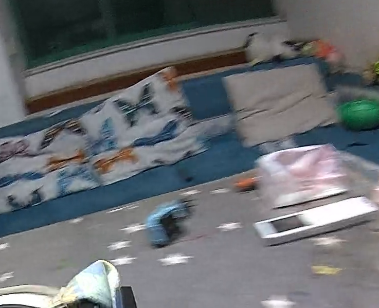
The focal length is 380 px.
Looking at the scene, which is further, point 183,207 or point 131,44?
point 131,44

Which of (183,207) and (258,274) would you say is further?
(183,207)

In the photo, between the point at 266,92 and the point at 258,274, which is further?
the point at 266,92

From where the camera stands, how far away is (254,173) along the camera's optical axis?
67.2 centimetres

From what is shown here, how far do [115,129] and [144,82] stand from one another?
0.984 feet

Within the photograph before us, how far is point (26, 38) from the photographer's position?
2.546m

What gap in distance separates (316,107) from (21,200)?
63.90 inches

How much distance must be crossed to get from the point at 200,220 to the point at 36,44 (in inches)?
97.94

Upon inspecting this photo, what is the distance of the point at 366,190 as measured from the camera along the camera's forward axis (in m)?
0.531

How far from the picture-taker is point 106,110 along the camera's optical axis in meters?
1.940

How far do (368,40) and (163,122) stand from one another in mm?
1358

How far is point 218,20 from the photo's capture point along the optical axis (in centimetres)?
292.8

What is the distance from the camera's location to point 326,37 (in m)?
2.497

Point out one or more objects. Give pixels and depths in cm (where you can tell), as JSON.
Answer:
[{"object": "garment", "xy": [98, 285]}, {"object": "blue tape dispenser", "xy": [165, 221], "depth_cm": 50.1}]

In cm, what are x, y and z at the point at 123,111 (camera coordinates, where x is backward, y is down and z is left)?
(-195.1, -22.2, 33.7)

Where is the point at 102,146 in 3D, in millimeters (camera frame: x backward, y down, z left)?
(-1907, -42, 438)

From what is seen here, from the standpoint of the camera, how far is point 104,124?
1927 mm

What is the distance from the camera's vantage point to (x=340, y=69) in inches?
89.73
